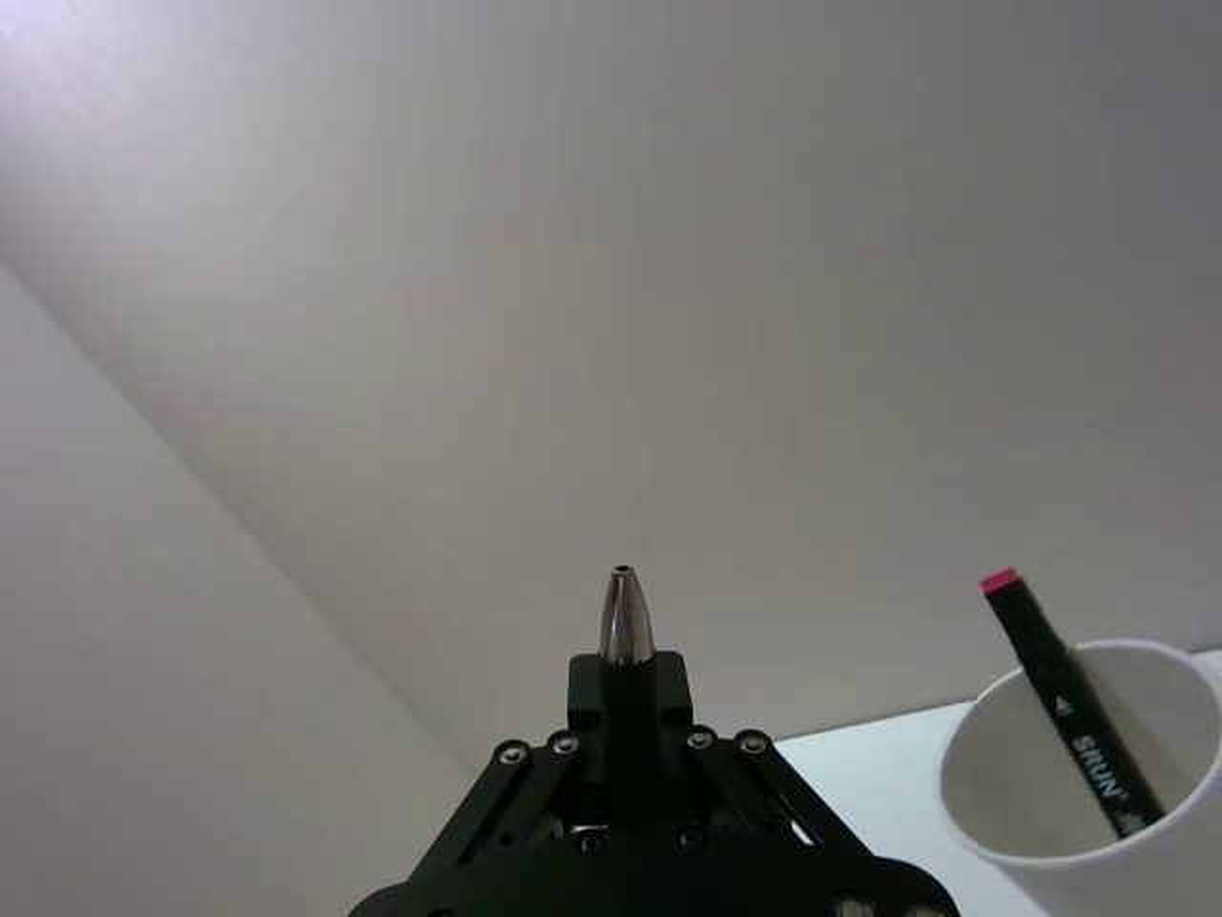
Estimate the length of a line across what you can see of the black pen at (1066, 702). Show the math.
Real size ≈ 1.6 cm
Endpoints: (1048, 713), (1091, 688)
Size in the image = √((1091 - 1048)² + (713 - 688)²) = 50 px
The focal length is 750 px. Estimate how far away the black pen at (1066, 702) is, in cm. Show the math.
Distance = focal length · real size / size in the image = 750 · 1.6 / 50 = 24.0 cm
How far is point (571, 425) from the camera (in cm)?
50.0
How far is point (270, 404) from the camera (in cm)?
66.1
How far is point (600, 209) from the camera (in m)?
0.40
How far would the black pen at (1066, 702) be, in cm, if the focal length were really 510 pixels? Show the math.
Distance = focal length · real size / size in the image = 510 · 1.6 / 50 = 16.3 cm
